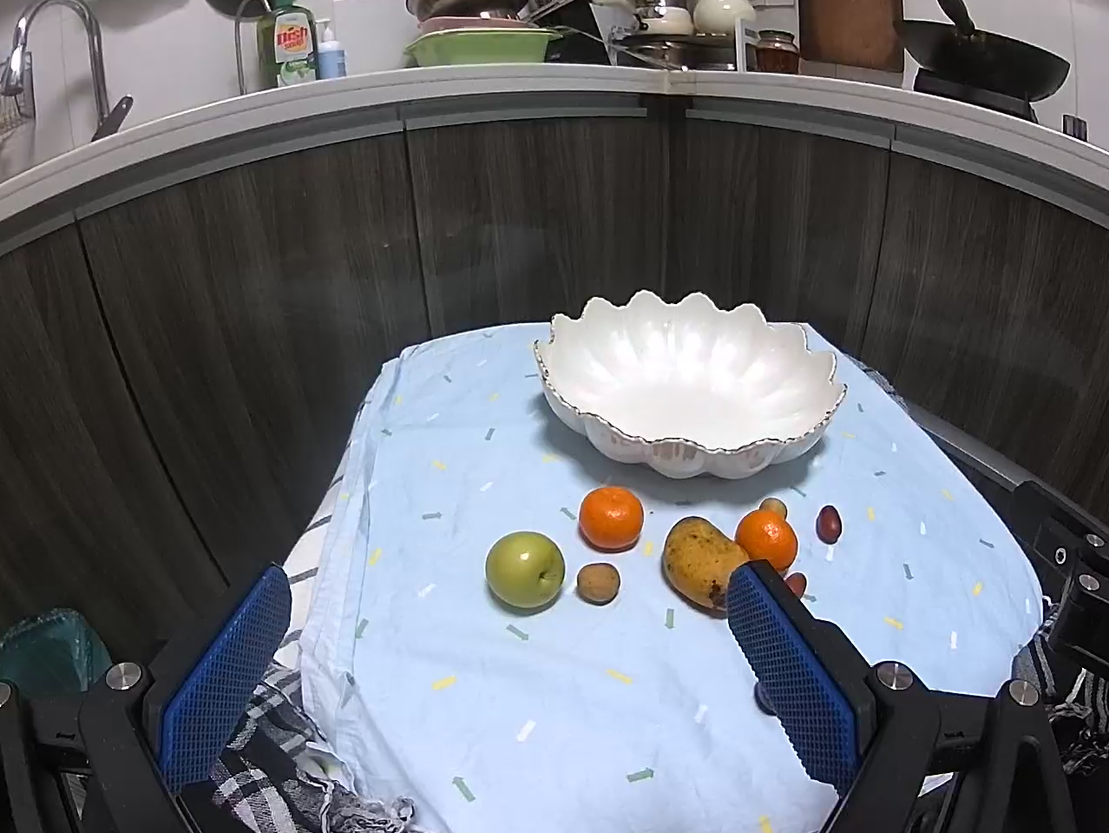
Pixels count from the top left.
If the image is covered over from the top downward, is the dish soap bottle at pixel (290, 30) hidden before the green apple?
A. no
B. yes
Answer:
B
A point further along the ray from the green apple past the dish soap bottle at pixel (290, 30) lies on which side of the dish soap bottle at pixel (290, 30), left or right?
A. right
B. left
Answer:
B
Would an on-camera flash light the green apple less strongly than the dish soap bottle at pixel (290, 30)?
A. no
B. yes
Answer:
A
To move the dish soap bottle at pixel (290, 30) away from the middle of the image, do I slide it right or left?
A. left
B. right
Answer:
A
